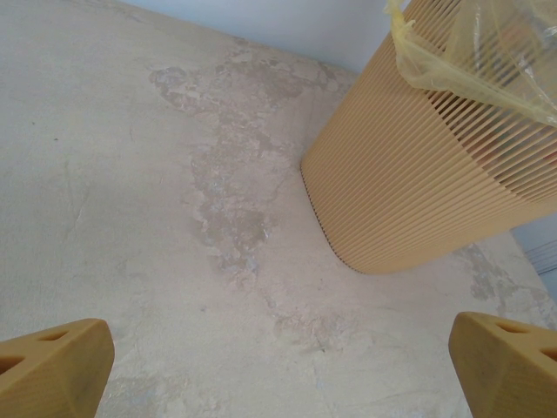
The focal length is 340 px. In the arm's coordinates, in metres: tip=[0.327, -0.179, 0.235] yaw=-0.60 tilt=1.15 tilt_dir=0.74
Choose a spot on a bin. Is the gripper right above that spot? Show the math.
Bin: pixel (418, 192)
Spot straight below the gripper: (142, 408)
Error right in the picture ~ 0.176 m
Error up in the picture ~ 0.166 m
Picture right, in the arm's axes = (cos(yaw), sin(yaw)) = (cos(-0.60), sin(-0.60)) = (0.825, -0.565)
Picture up, in the arm's axes = (-sin(yaw), cos(yaw)) = (0.565, 0.825)
Move = error right * picture right + error up * picture up = 0.176 * (0.825, -0.565) + 0.166 * (0.565, 0.825) = (0.239, 0.038) m
New position = tip + move = (0.327, -0.179) + (0.239, 0.038) = (0.566, -0.141) m
Length of the move = sqrt(0.239**2 + 0.038**2) = 0.242 m
Lined up (within 0.02 m)? 0.242 >= 0.02, so no
